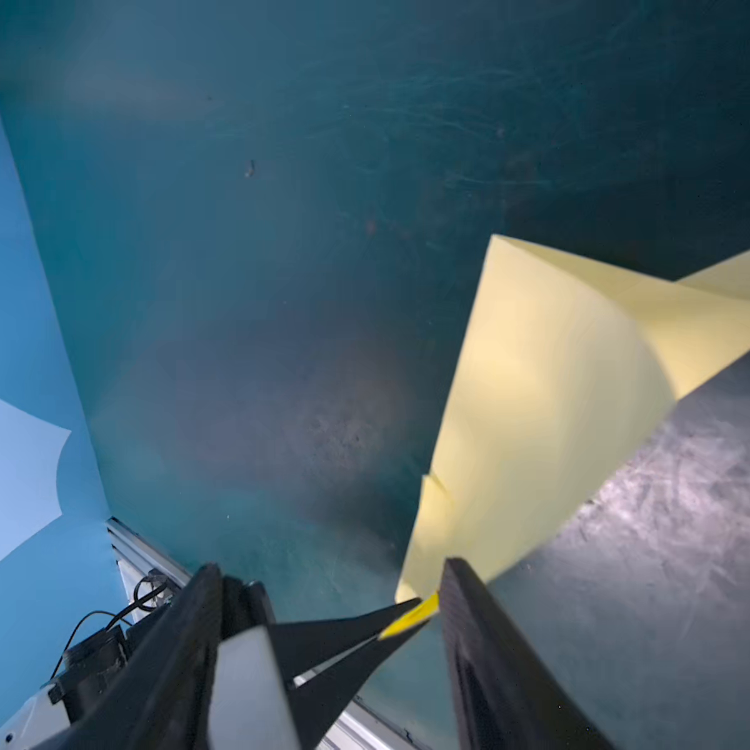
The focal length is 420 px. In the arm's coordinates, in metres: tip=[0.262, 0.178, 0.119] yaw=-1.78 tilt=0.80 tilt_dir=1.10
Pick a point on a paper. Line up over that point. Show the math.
Paper: pixel (593, 342)
Going straight down, the gripper lands at: (503, 426)
Error right in the image ≈ 0.026 m
Error up in the image ≈ 0.038 m
Image right, in the arm's axes = (cos(yaw), sin(yaw)) = (cos(-1.78), sin(-1.78)) = (-0.208, -0.978)
Image up, in the arm's axes = (-sin(yaw), cos(yaw)) = (0.978, -0.208)
Move = error right × image right + error up × image up = 0.026 × (-0.208, -0.978) + 0.038 × (0.978, -0.208) = (0.032, -0.033) m
New position = tip + move = (0.262, 0.178) + (0.032, -0.033) = (0.294, 0.145) m
Length of the move = √(0.032² + (-0.033)²) = 0.046 m
Already lined up (within 0.02 m)? 0.046 ≥ 0.02, so no
